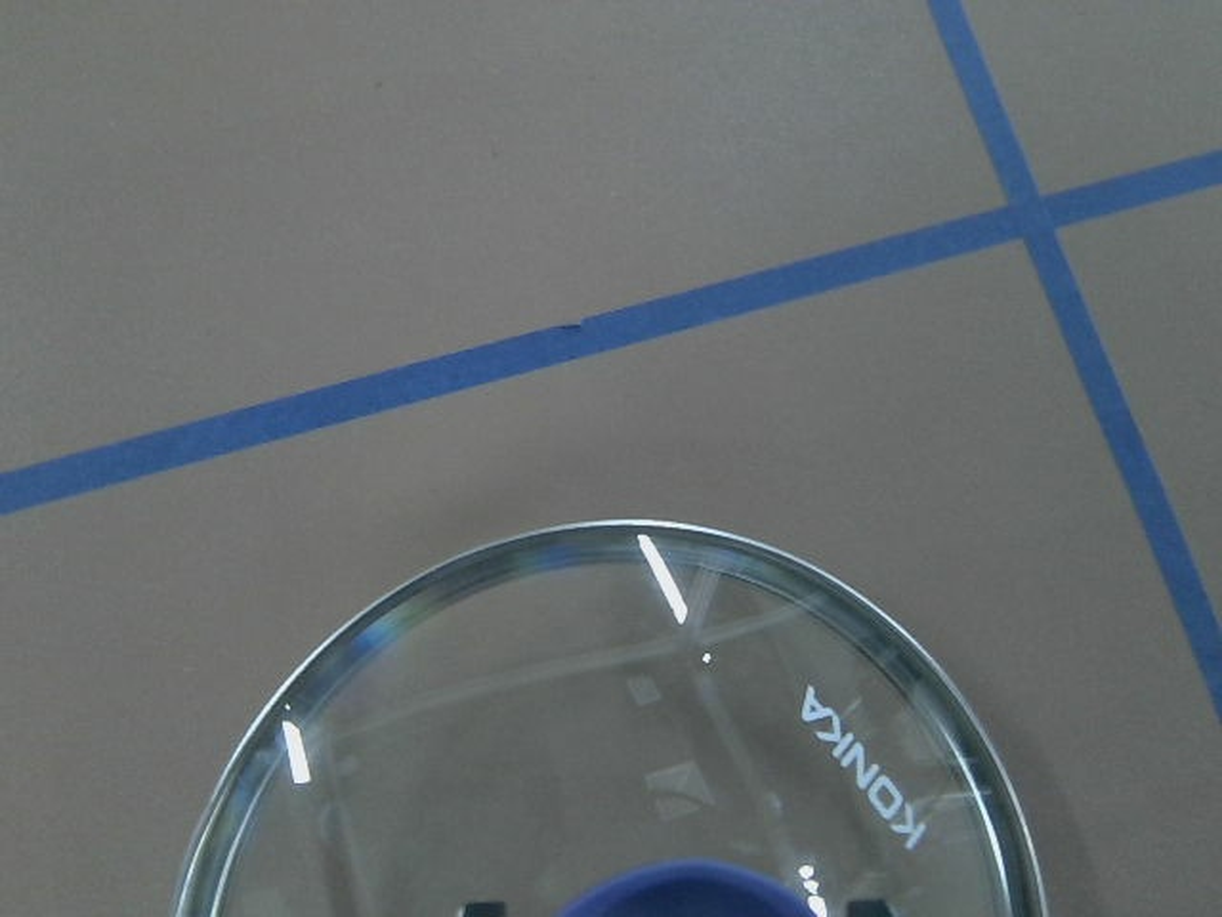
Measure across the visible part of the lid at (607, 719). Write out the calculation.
Actual span: about 16.2 cm
Edges: (258, 719), (972, 719)
Span in the image = 972 - 258 = 714 px
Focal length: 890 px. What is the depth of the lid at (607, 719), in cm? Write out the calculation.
Depth = focal length * actual span / span in the image = 890 * 16.2 / 714 = 20.2 cm
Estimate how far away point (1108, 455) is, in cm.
24.1
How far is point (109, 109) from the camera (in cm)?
23.3
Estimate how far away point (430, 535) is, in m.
0.221
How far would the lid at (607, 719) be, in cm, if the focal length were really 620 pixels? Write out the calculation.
Depth = focal length * actual span / span in the image = 620 * 16.2 / 714 = 14.1 cm
